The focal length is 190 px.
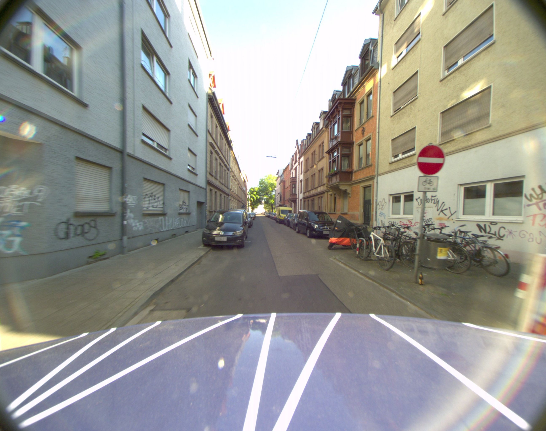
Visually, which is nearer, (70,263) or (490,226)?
(70,263)

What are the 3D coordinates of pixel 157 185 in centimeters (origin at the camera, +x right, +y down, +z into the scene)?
(-523, -141, 857)

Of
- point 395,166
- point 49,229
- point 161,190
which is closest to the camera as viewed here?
point 49,229

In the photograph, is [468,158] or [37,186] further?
[468,158]

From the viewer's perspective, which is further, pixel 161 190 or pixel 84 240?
pixel 161 190

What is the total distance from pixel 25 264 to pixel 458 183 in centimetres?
1266

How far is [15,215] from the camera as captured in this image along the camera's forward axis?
146 inches

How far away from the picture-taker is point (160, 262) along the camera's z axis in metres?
5.99

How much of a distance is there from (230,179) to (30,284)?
2837cm

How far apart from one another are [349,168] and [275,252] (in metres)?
11.2

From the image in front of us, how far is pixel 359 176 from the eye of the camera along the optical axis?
1455cm

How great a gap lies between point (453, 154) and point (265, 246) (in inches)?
339

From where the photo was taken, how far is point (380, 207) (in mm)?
11959

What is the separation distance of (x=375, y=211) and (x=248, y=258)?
9.39 metres

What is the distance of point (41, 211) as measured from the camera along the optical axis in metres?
3.94

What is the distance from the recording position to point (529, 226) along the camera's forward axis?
5362 millimetres

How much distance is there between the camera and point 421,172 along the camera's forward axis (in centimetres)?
363

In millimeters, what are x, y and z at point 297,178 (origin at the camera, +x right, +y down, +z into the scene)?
(4495, -7537, 37392)

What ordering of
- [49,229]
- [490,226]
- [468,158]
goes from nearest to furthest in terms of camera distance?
[49,229] < [490,226] < [468,158]

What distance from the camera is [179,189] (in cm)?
1077

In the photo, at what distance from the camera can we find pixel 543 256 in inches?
202

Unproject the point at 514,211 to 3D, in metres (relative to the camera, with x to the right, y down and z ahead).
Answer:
(7.35, -0.19, 5.87)

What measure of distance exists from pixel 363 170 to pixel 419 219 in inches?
234
